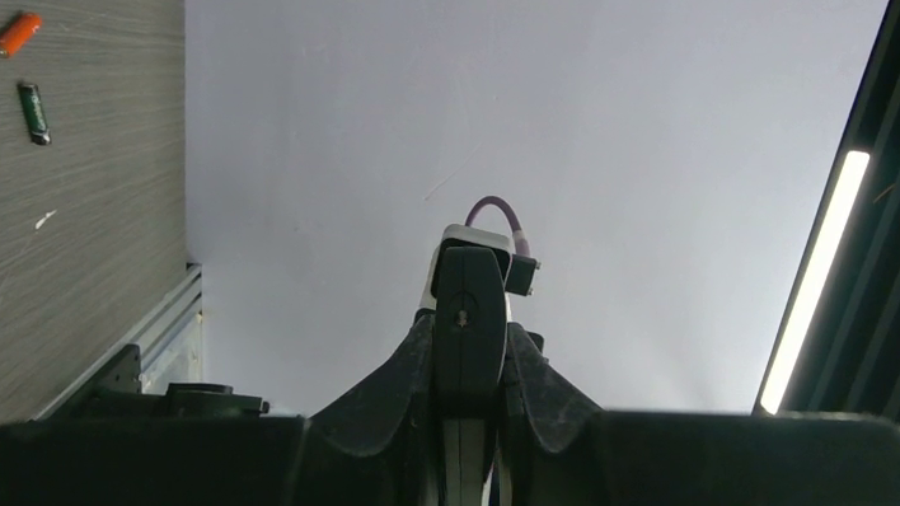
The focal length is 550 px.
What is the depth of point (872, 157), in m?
2.075
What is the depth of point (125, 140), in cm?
52.5
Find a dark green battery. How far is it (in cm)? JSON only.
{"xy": [29, 90], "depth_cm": 37.3}
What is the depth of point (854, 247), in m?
2.127
